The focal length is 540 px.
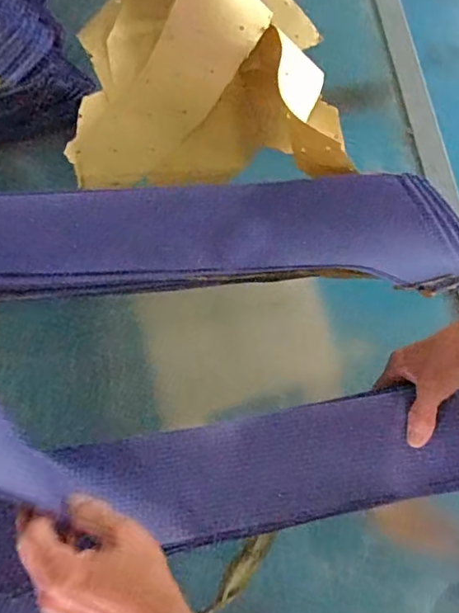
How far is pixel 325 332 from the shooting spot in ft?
2.680

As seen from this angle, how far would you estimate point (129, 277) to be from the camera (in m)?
0.587

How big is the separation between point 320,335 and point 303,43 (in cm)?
41.2

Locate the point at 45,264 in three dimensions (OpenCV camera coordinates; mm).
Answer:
(-182, -46, 582)

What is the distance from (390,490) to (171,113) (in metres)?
0.485

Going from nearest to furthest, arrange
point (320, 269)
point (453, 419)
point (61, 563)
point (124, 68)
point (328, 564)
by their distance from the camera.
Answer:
point (61, 563) → point (453, 419) → point (320, 269) → point (124, 68) → point (328, 564)

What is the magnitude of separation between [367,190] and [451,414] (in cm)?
24.8

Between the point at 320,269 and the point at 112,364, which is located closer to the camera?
the point at 320,269

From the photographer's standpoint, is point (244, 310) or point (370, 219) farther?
point (244, 310)

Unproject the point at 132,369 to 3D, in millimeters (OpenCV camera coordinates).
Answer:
(-131, 85, 801)

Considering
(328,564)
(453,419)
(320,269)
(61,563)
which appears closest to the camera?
(61,563)

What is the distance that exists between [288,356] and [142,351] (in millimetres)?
213

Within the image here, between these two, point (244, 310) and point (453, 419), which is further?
point (244, 310)

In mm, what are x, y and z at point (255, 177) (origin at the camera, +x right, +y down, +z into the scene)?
(33, -148, 610)

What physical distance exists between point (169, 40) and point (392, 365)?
44.1 centimetres

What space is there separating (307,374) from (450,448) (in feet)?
1.120

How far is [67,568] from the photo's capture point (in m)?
0.421

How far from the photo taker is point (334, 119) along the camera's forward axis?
2.134 feet

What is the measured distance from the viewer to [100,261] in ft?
1.912

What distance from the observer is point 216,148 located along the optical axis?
657 millimetres

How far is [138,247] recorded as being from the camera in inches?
23.00

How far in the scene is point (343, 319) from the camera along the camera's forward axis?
0.808 m

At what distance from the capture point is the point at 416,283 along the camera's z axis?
54.4 cm
